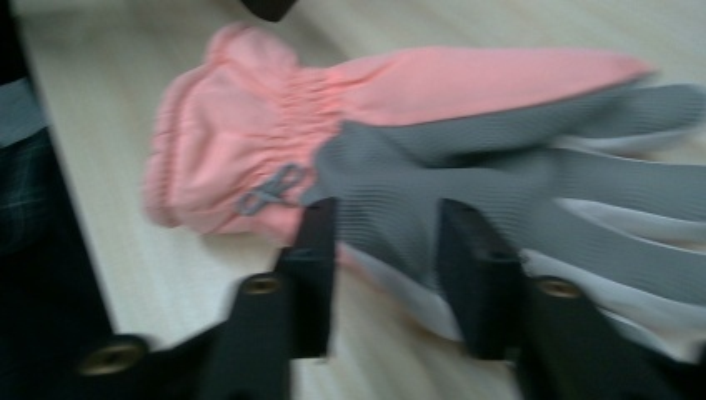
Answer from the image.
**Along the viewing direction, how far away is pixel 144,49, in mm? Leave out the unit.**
229

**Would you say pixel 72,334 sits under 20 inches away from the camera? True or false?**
True

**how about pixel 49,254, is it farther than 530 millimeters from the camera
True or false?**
False

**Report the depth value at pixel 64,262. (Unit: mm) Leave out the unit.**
252

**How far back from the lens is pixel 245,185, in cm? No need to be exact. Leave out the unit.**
13

